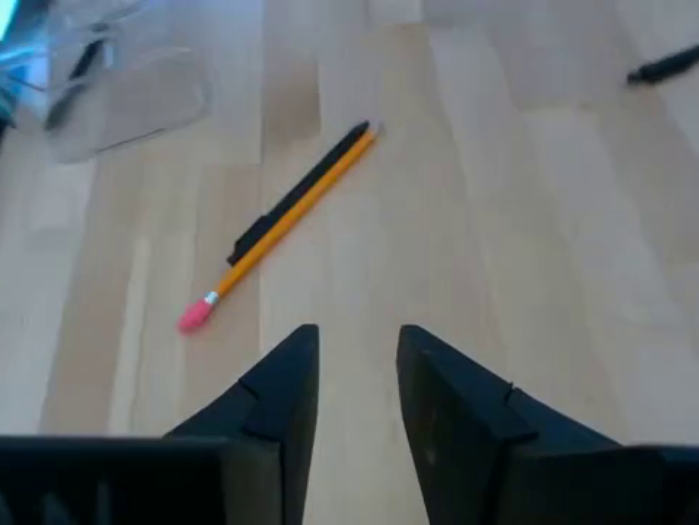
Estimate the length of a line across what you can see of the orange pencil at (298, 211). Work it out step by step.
Actual size ≈ 19.3 cm
Edges: (181, 330), (376, 134)
Size in pixels = √((376 - 181)² + (330 - 134)²) = 276 px
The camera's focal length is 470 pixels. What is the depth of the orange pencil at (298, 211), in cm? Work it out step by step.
Depth = focal length × actual size / size in pixels = 470 × 19.3 / 276 = 32.9 cm
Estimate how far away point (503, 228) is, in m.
0.293
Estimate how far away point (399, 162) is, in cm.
33.0
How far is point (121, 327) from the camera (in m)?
0.312
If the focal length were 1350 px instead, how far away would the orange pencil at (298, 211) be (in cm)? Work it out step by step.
Depth = focal length × actual size / size in pixels = 1350 × 19.3 / 276 = 94.4 cm
